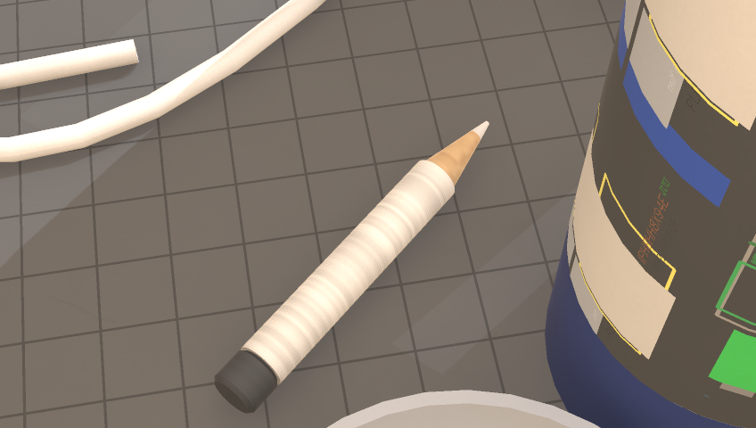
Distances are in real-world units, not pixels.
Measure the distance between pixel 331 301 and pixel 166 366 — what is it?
42 millimetres

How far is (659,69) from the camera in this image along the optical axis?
6.95 inches

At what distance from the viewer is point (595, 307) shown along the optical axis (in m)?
0.234

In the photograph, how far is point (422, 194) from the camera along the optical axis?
29.1cm

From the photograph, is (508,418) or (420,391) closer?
(508,418)

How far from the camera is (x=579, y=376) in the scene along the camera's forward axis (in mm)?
257

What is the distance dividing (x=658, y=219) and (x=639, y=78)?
0.98 inches

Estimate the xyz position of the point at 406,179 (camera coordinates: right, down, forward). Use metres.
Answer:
(0.007, -0.008, 0.294)

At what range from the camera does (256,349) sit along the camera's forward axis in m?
0.268

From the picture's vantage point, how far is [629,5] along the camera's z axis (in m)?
0.187

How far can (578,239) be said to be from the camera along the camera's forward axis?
0.774ft

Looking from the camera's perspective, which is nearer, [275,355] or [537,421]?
[537,421]

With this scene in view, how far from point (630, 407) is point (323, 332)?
0.073m

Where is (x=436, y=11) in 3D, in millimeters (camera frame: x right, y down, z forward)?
(17, -58, 338)

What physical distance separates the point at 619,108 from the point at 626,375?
0.064 m

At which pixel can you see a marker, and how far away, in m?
(343,276), 0.278 m

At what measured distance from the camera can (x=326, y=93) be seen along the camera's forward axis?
323 mm

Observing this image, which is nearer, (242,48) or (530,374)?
(530,374)
